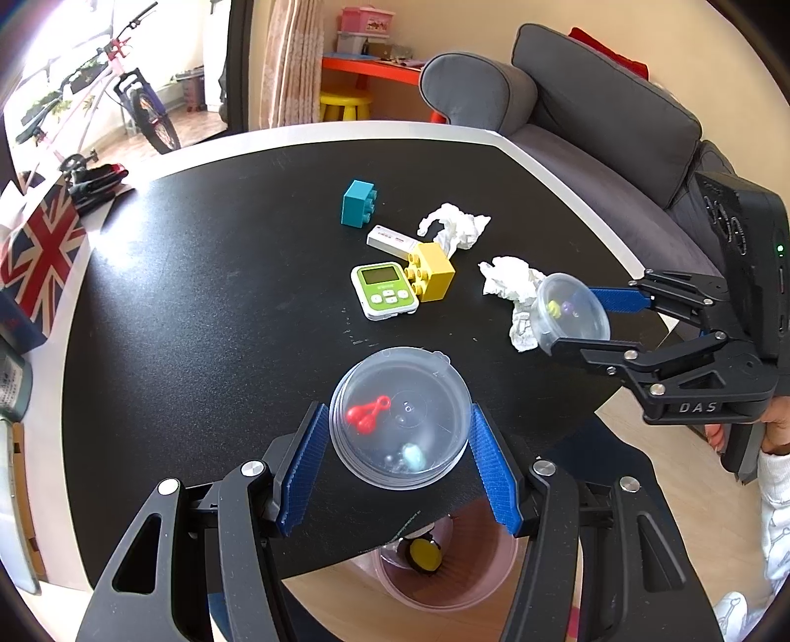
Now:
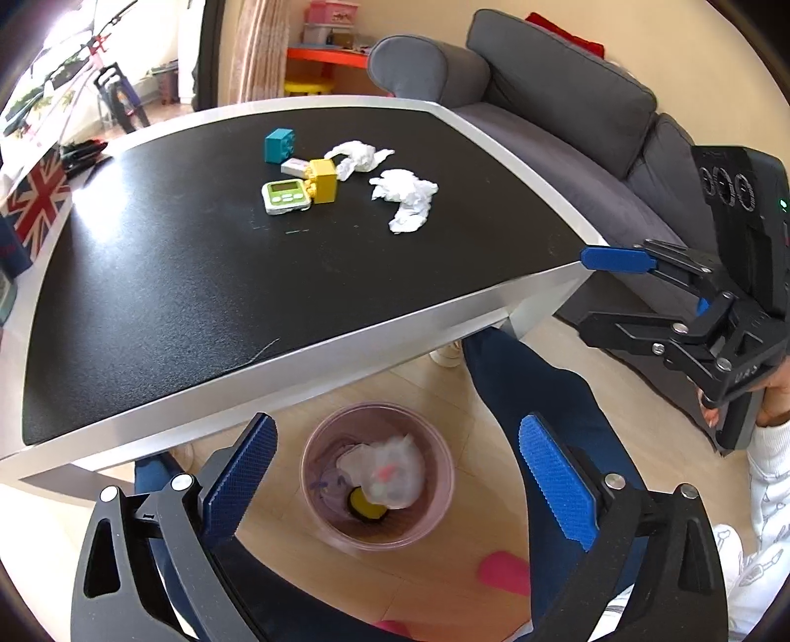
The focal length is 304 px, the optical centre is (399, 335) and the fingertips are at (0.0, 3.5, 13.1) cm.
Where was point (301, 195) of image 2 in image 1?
[406, 293]
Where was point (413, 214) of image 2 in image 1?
[529, 319]
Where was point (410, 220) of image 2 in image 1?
[529, 329]
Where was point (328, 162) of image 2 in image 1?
[436, 247]
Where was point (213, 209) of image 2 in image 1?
[290, 304]
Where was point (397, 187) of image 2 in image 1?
[513, 282]
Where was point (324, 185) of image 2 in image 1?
[437, 283]
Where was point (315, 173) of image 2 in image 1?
[426, 267]
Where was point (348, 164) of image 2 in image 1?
[448, 240]
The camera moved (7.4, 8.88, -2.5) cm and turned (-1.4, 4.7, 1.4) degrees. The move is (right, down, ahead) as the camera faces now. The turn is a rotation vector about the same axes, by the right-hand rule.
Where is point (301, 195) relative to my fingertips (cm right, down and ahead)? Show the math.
In image 1: (406, 293)
Lens distortion: too large to triangulate
Depth: about 24.0 cm
Right of the camera: about -8.7 cm
Down from the camera: about -12.4 cm
Offset = (right, down, depth) - fingertips = (-8.7, -12.4, 24.0) - (0.0, 3.5, 13.1) = (-8.7, -15.9, 10.9) cm
Would the fingertips close on that exact spot? no
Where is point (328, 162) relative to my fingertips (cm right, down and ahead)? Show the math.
In image 1: (436, 247)
Lens distortion: too large to triangulate
Depth: about 24.0 cm
Right of the camera: about -6.4 cm
Down from the camera: about -15.8 cm
Offset = (right, down, depth) - fingertips = (-6.4, -15.8, 24.0) - (0.0, 3.5, 13.1) = (-6.4, -19.3, 10.9) cm
Would the fingertips close on that exact spot? no
